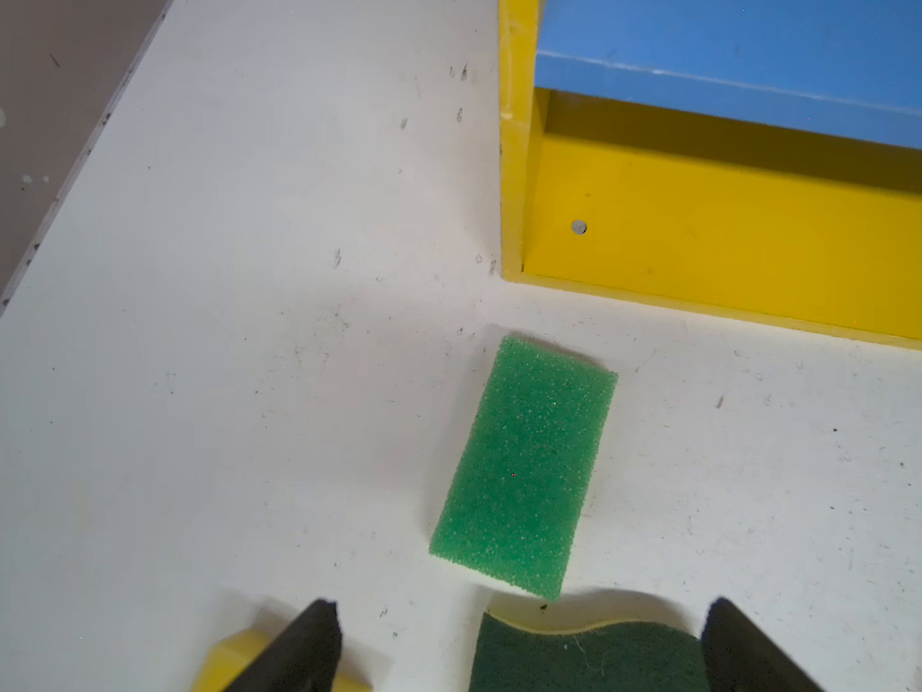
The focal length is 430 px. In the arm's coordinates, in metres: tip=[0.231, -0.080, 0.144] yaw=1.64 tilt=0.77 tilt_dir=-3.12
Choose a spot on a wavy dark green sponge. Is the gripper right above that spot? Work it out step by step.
Wavy dark green sponge: pixel (584, 689)
Spot straight below the gripper: (502, 566)
Gap right in the image ≈ 0.037 m
Gap up in the image ≈ -0.047 m
Image right, in the arm's axes = (cos(yaw), sin(yaw)) = (cos(1.64), sin(1.64)) = (-0.069, 0.998)
Image up, in the arm's axes = (-sin(yaw), cos(yaw)) = (-0.998, -0.069)
Move = gap right · image right + gap up · image up = 0.037 · (-0.069, 0.998) + (-0.047) · (-0.998, -0.069) = (0.044, 0.040) m
Goal = tip + move = (0.231, -0.080) + (0.044, 0.040) = (0.275, -0.040) m
Length of the move = √(0.044² + 0.040²) = 0.059 m
Lined up (within 0.02 m)? 0.059 ≥ 0.02, so no
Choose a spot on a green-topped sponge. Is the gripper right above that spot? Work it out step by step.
Green-topped sponge: pixel (524, 471)
Spot straight below the gripper: (502, 566)
Gap right in the image ≈ 0.011 m
Gap up in the image ≈ 0.042 m
Image right, in the arm's axes = (cos(yaw), sin(yaw)) = (cos(1.64), sin(1.64)) = (-0.069, 0.998)
Image up, in the arm's axes = (-sin(yaw), cos(yaw)) = (-0.998, -0.069)
Move = gap right · image right + gap up · image up = 0.011 · (-0.069, 0.998) + 0.042 · (-0.998, -0.069) = (-0.043, 0.008) m
Goal = tip + move = (0.231, -0.080) + (-0.043, 0.008) = (0.188, -0.072) m
Length of the move = √((-0.043)² + 0.008²) = 0.044 m
Lined up (within 0.02 m)? 0.044 ≥ 0.02, so no
